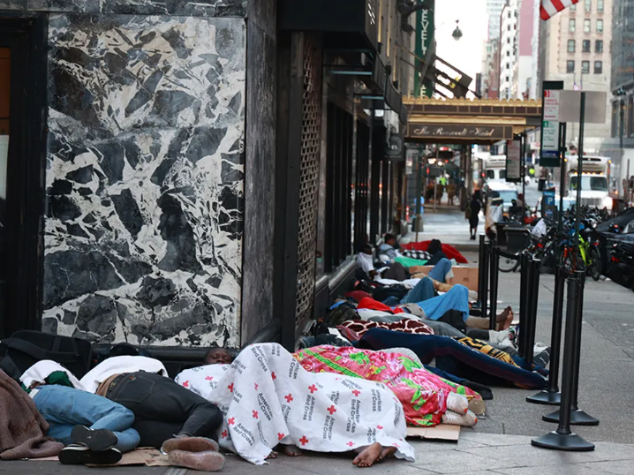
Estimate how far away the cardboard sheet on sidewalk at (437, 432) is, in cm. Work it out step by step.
Edges: (406, 429), (460, 434)
Actual size ≈ 33.7 cm
Size in the image = √((460 - 406)² + (434 - 429)²) = 54 px
Focal length ≈ 1160 px
Depth = focal length · actual size / size in the image = 1160 · 33.7 / 54 = 723.9 cm
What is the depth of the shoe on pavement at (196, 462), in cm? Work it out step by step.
Edges: (168, 460), (225, 461)
Actual size ≈ 30.3 cm
Size in the image = √((225 - 168)² + (461 - 460)²) = 57 px
Depth = focal length · actual size / size in the image = 1160 · 30.3 / 57 = 616.6 cm
